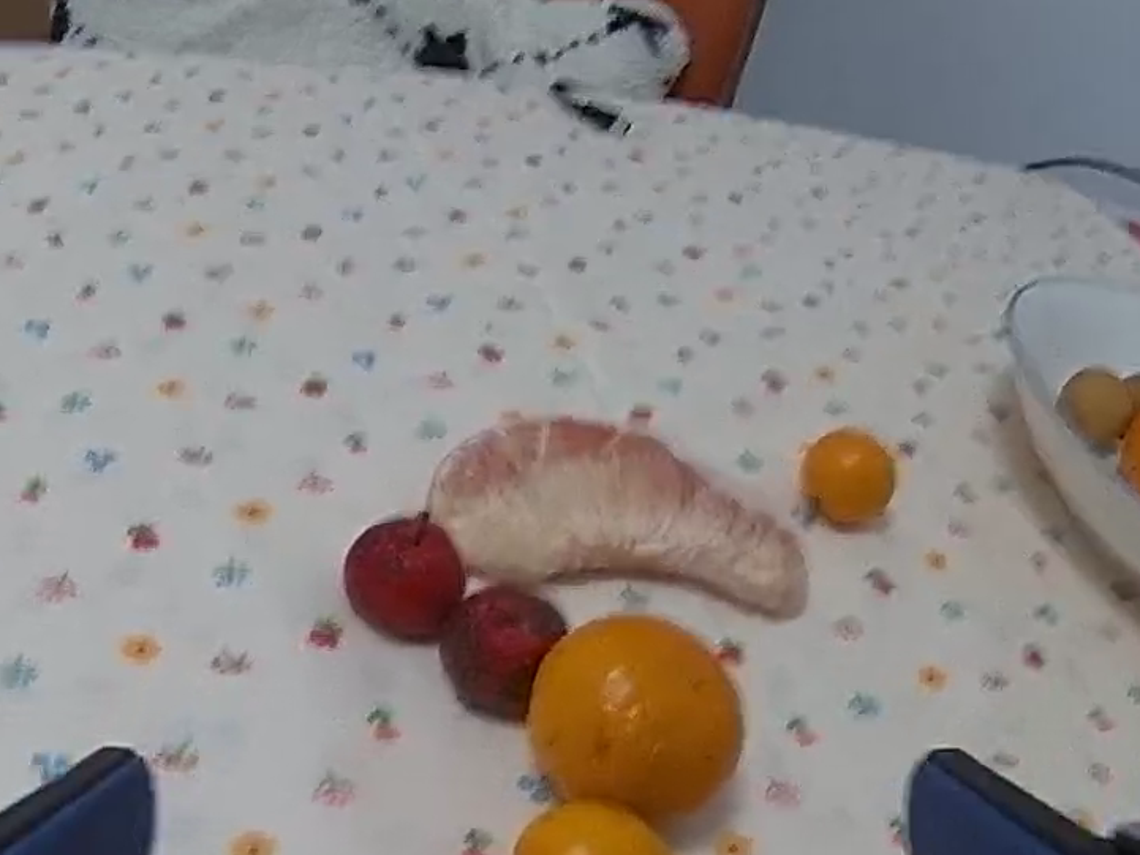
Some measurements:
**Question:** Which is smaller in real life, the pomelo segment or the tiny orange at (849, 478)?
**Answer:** The tiny orange.

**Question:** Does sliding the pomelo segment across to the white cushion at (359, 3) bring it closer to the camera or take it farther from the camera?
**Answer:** Farther.

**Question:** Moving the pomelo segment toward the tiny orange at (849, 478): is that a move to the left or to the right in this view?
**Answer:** Right.

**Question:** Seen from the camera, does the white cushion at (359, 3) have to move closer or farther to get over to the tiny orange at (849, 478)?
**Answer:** Closer.

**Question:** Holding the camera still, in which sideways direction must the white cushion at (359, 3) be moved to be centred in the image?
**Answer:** Right.

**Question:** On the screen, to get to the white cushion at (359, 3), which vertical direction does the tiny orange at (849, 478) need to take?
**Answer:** Up.

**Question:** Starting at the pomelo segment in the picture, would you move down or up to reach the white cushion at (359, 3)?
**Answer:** Up.

